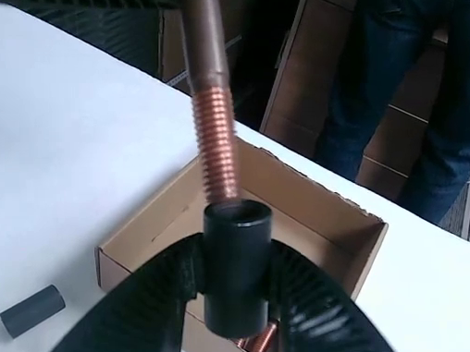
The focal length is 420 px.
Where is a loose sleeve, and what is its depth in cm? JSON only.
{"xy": [31, 309], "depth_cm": 26.1}
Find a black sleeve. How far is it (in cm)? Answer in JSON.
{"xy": [237, 243], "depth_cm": 12.3}
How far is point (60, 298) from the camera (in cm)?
27.1
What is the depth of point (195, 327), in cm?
25.0
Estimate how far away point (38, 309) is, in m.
0.264
